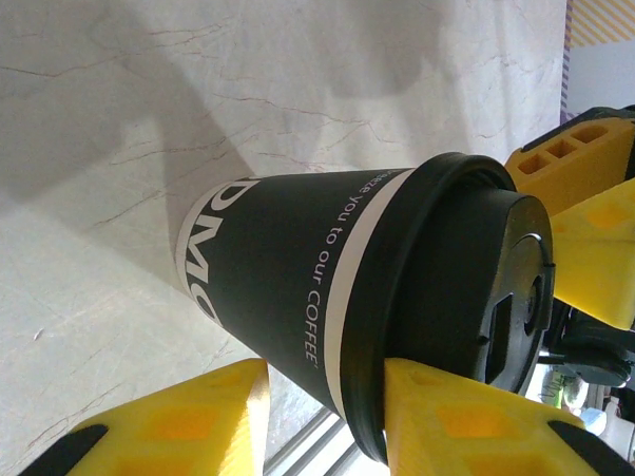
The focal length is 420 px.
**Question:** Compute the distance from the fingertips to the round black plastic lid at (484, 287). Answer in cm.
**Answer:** approximately 4.1 cm

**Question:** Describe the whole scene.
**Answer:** A black takeout cup with a lid and pale lettering appears sideways in the view, close to the camera. Yellow gripper fingers are around it, and a light veined surface with soft shadows fills much of the background.

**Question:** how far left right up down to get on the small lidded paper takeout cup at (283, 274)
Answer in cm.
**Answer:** left: 1.1 cm and up: 1.1 cm

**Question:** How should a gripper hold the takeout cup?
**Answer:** Grip it gently around the sides and keep it upright, so it isn't crushed and nothing spills.

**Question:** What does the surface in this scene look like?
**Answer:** It is a pale, marble-like surface with thin reddish-brown veins.

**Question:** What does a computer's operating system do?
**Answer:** It manages the computer's hardware and lets other programs run on it.

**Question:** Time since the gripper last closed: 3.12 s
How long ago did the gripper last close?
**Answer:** 3.12 seconds ago

